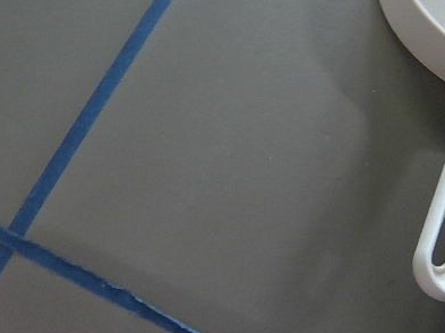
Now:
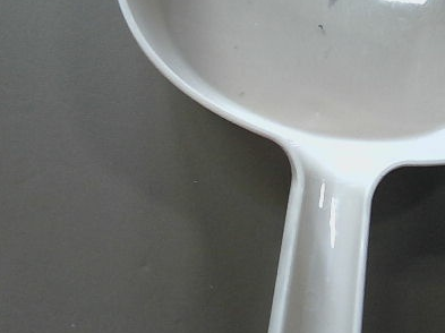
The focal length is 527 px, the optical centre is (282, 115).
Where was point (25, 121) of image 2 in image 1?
[274, 14]
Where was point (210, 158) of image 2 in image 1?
[387, 78]
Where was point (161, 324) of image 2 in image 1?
[328, 177]
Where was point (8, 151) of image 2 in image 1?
[258, 30]
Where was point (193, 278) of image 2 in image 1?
[357, 153]
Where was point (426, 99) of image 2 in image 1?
out of view
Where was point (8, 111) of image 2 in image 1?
[265, 4]
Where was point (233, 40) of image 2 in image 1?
[424, 4]
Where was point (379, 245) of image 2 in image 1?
out of view
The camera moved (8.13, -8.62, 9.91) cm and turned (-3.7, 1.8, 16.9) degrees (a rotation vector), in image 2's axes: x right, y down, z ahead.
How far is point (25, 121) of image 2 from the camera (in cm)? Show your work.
Match in image 1: (274, 14)
Lens distortion: small
Corrected for the turn = (274, 14) rotated by (3.7, -1.8, -16.9) degrees = (223, -12)
Disparity in x = 223 − 25 = 198 px
Pixels from centre = 223 − 282 = -59 px
Depth = (focal length × move right − pixels from centre × move ahead) ÷ disparity = (527 × 8.13 − (-59) × 9.91) ÷ 198 = (4284.51 − (-584.69)) ÷ 198 = 4869.2 ÷ 198 = 24.6 cm
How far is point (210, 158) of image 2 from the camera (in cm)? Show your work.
Match in image 1: (387, 78)
Lens distortion: small
Corrected for the turn = (387, 78) rotated by (3.7, -1.8, -16.9) degrees = (351, 18)
Disparity in x = 351 − 210 = 141 px
Pixels from centre = 351 − 282 = 69 px
Depth = (focal length × move right − pixels from centre × move ahead) ÷ disparity = (527 × 8.13 − 69 × 9.91) ÷ 141 = (4284.51 − 683.79) ÷ 141 = 3600.72 ÷ 141 = 25.5 cm
